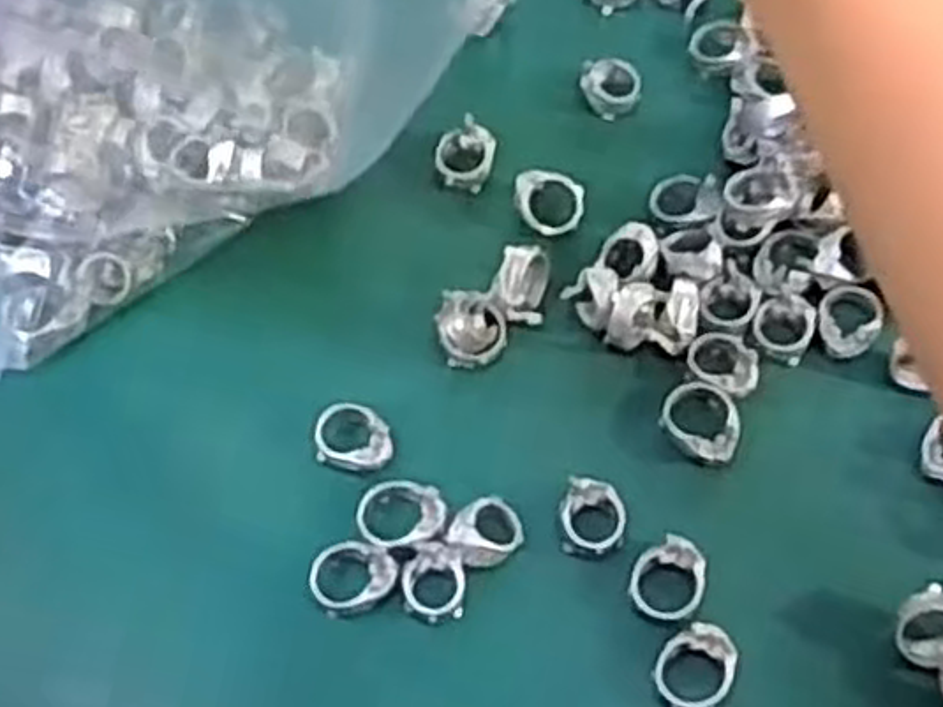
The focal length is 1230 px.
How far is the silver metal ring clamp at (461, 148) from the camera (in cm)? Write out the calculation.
Edge pixels: (469, 113), (469, 193)
Real size: about 3.5 cm
Size in the image = 193 - 113 = 80 px
Distance from the camera = focal length * real size / size in the image = 1230 * 3.5 / 80 = 53.8 cm
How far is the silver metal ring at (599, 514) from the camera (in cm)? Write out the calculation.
Edge pixels: (590, 477), (590, 557)
Real size: about 2.9 cm
Size in the image = 557 - 477 = 80 px
Distance from the camera = focal length * real size / size in the image = 1230 * 2.9 / 80 = 44.6 cm
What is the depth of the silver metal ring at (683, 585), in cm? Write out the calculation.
Edge pixels: (667, 534), (666, 623)
Real size: about 3.2 cm
Size in the image = sqrt((667 - 666)^2 + (623 - 534)^2) = 89 px
Distance from the camera = focal length * real size / size in the image = 1230 * 3.2 / 89 = 44.2 cm
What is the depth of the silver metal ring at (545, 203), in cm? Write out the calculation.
Edge pixels: (513, 203), (585, 203)
Real size: about 3.0 cm
Size in the image = 585 - 513 = 72 px
Distance from the camera = focal length * real size / size in the image = 1230 * 3.0 / 72 = 51.2 cm
